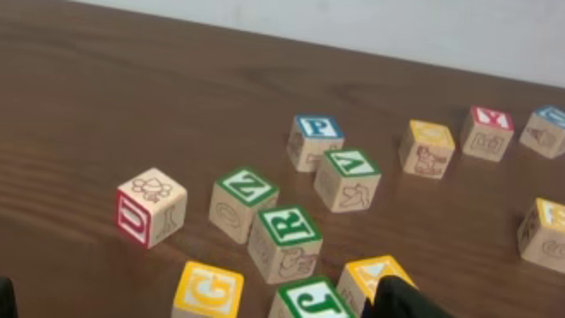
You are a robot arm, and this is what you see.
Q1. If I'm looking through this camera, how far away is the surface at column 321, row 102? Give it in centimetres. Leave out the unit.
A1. 51.0

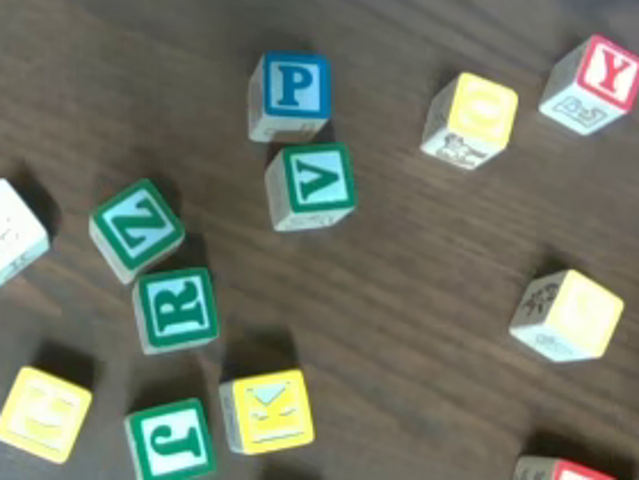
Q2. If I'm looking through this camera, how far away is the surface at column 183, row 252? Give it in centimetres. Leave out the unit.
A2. 33.3

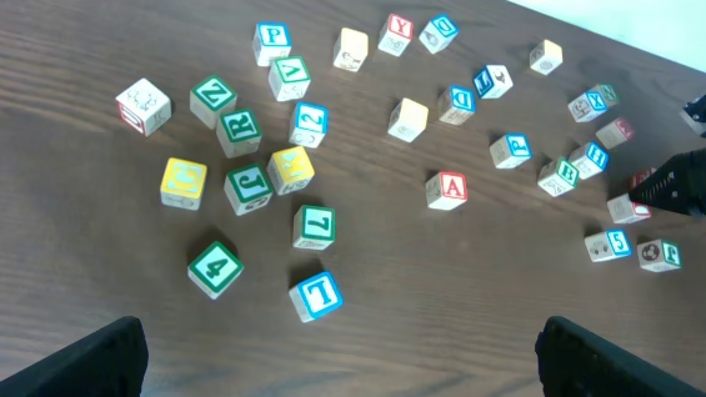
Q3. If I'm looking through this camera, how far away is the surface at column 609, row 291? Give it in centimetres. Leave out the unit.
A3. 48.2

